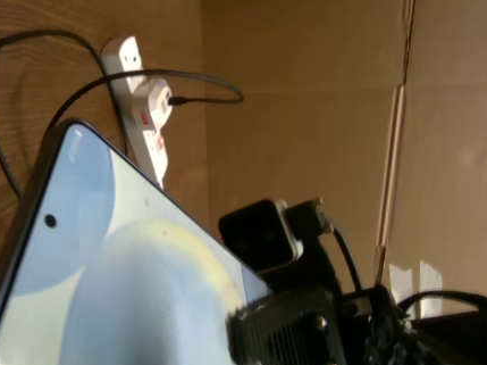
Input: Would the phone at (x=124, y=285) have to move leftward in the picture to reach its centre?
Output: No
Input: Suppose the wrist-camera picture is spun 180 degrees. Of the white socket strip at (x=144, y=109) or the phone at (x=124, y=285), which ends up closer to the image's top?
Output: The phone
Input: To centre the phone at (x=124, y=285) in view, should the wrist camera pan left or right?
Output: Left
